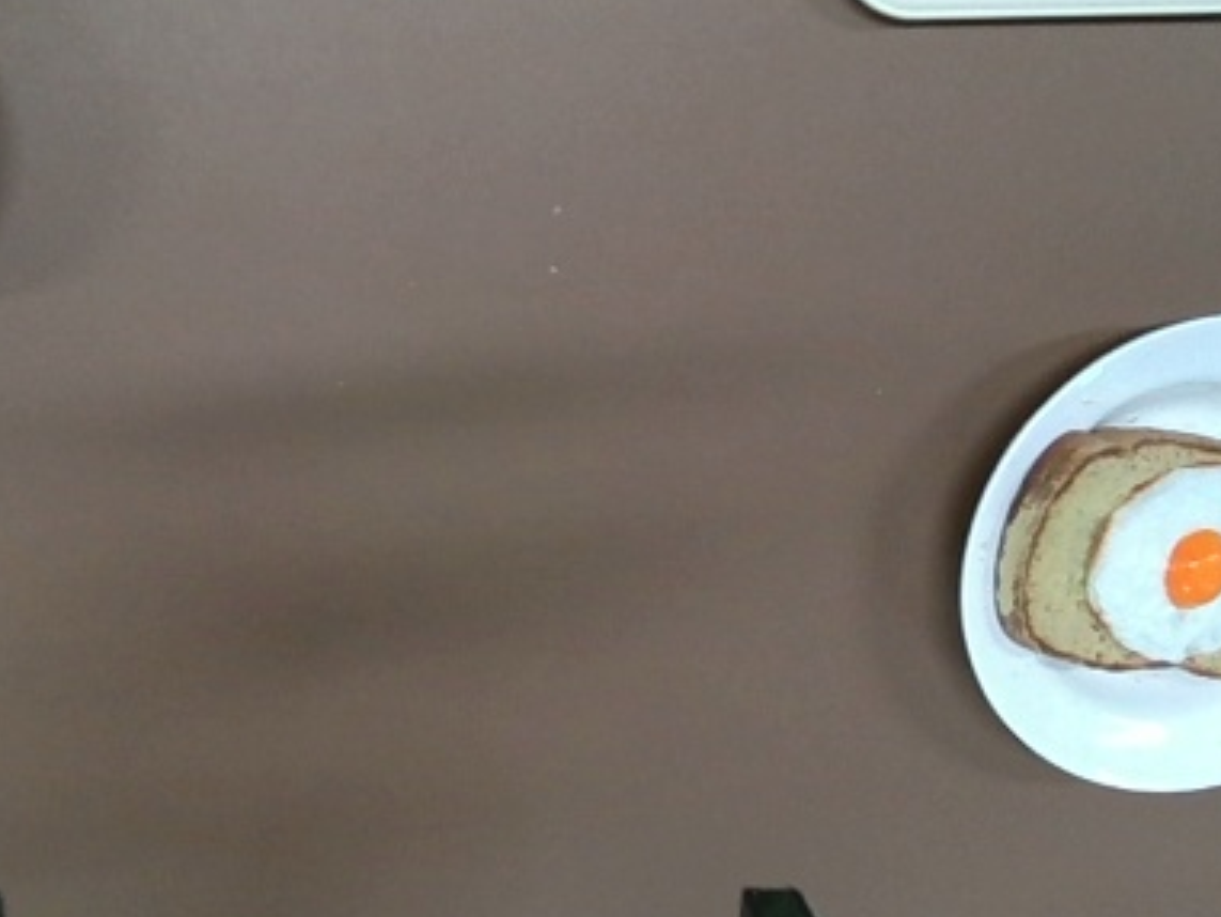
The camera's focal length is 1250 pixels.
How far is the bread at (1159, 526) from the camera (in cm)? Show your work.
Physical size ≈ 10.8 cm
Opposite edges: (1144, 667), (1170, 431)
Size in pixels = √((1170 − 1144)² + (667 − 431)²) = 237 px
Depth = focal length × physical size ÷ size in pixels = 1250 × 10.8 ÷ 237 = 57.0 cm
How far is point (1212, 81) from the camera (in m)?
0.521
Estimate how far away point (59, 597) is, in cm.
54.6
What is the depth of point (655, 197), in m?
0.518
